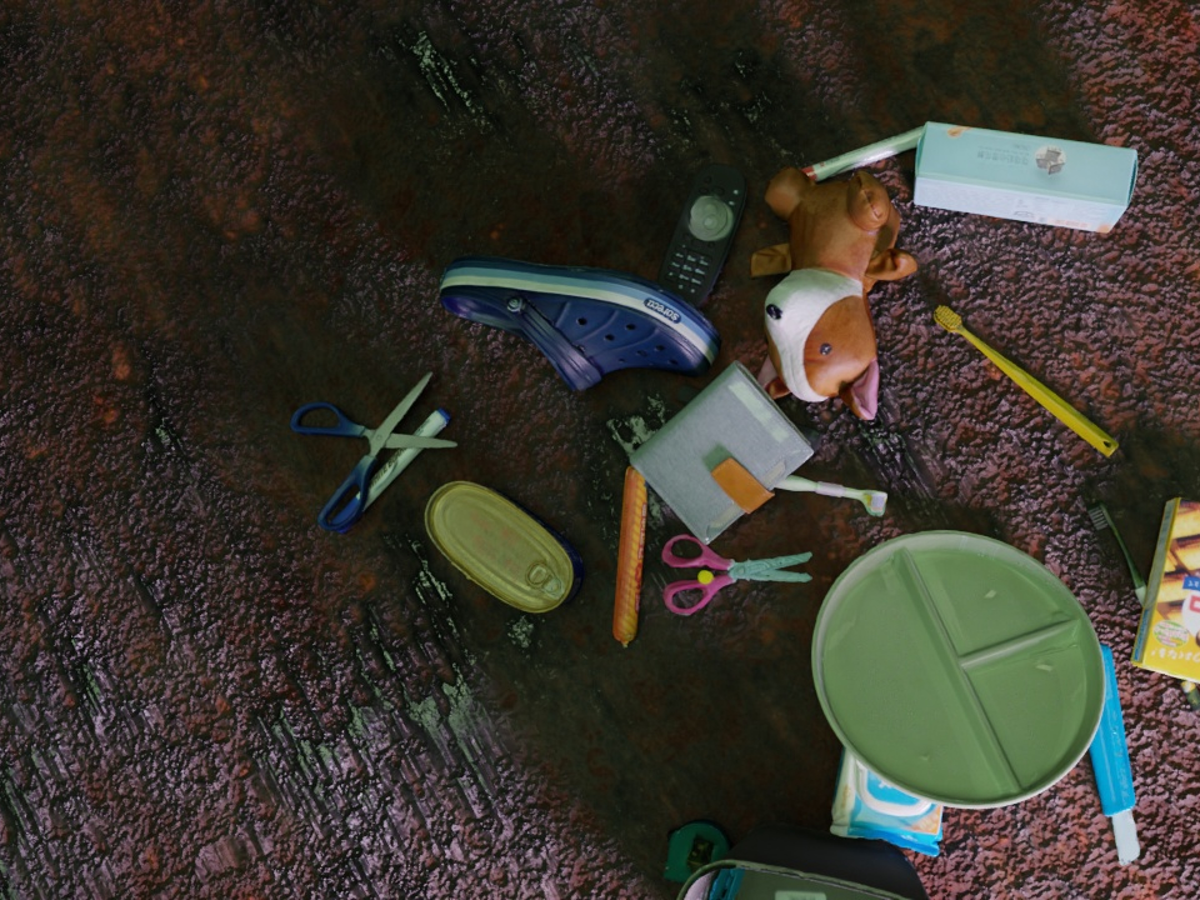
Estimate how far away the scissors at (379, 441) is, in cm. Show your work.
Edges: (289, 421), (432, 379)
Actual size parallel to the image plane ≈ 13.3 cm
Apparent size = √((432 − 289)² + (421 − 379)²) = 149 px
Focal length ≈ 1150 px
Depth = focal length × actual size ÷ apparent size = 1150 × 13.3 ÷ 149 = 102.7 cm
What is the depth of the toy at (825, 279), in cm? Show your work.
Edges: (861, 170), (861, 419)
Actual size parallel to the image plane ≈ 20.5 cm
Apparent size = 419 − 170 = 249 px
Depth = focal length × actual size ÷ apparent size = 1150 × 20.5 ÷ 249 = 94.7 cm
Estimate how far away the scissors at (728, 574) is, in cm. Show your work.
Edges: (662, 557), (812, 557)
Actual size parallel to the image plane ≈ 13.0 cm
Apparent size = 812 − 662 = 150 px
Depth = focal length × actual size ÷ apparent size = 1150 × 13.0 ÷ 150 = 99.7 cm
